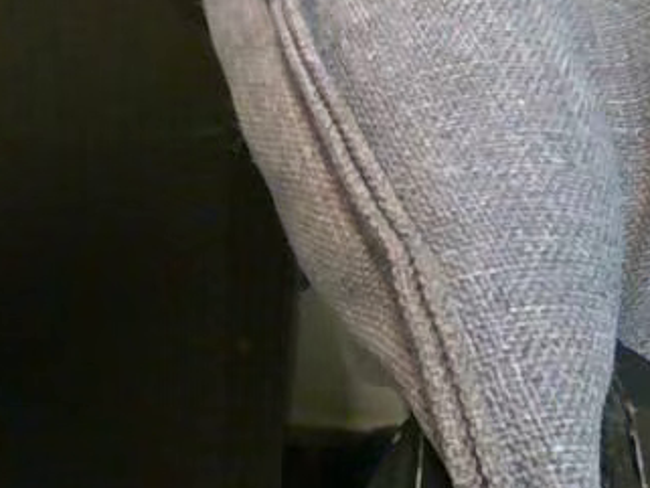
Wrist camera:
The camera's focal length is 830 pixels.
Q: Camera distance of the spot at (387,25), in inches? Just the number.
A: 4.0
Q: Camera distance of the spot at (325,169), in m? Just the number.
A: 0.097
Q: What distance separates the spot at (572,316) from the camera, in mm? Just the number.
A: 77
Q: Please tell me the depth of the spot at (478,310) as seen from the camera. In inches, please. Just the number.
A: 3.0
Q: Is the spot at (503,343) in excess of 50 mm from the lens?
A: Yes.
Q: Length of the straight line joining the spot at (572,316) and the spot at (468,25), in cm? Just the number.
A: 4.1
